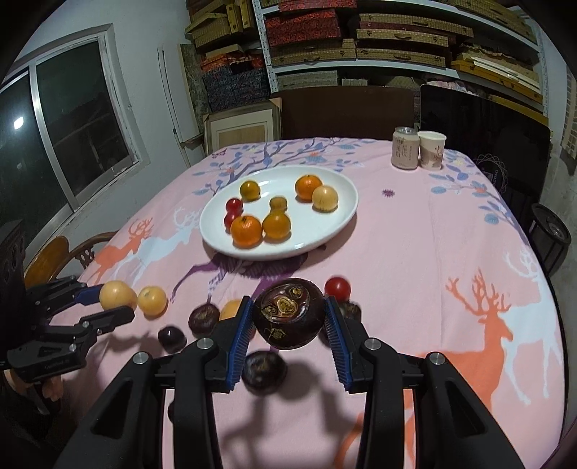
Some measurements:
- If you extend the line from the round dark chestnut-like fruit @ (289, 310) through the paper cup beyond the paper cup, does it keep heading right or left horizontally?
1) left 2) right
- 2
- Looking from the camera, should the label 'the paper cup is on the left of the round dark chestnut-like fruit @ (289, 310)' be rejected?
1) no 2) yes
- 2
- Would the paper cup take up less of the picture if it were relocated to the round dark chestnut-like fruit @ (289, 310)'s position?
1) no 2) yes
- 1
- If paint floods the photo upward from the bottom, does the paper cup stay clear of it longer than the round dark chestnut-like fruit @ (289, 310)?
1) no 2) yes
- 2
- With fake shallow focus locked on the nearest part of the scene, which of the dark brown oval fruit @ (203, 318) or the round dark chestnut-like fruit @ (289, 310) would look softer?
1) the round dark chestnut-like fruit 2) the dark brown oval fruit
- 2
